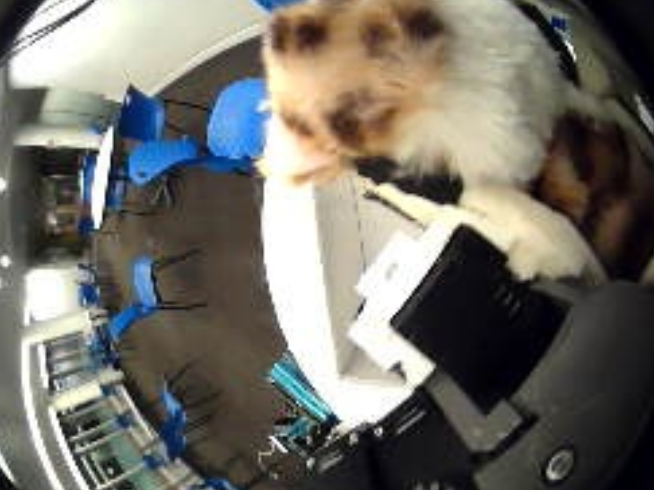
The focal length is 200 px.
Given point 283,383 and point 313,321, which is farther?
point 283,383

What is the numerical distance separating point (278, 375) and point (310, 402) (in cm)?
11.2

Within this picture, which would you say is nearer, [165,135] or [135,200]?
[165,135]

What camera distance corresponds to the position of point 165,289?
199.4cm

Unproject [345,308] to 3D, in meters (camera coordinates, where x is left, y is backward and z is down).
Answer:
(-0.020, -0.205, 0.066)

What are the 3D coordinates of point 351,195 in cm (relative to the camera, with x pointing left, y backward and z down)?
(-3.3, -27.2, -6.8)

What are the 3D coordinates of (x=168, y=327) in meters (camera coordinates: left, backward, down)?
(2.045, -2.027, 1.040)

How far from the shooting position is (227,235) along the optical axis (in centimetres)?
160.7

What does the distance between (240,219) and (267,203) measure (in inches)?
51.70

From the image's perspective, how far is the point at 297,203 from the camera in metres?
0.361

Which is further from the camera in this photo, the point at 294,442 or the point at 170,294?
the point at 170,294

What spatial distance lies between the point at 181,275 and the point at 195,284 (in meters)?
0.266

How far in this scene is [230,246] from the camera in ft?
5.236

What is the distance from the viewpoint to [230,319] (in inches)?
63.47

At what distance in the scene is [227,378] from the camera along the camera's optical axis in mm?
1669

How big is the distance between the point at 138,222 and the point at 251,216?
2405 millimetres

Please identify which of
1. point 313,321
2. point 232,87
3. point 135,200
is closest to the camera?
point 313,321

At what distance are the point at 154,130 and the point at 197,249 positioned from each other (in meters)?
1.118

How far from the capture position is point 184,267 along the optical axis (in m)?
1.832

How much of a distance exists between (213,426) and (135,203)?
11.499 ft

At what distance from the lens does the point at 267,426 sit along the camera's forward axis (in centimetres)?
151.2

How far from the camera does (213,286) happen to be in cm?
167.3

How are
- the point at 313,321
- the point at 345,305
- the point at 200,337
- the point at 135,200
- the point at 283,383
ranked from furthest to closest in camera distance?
the point at 135,200 → the point at 200,337 → the point at 283,383 → the point at 313,321 → the point at 345,305
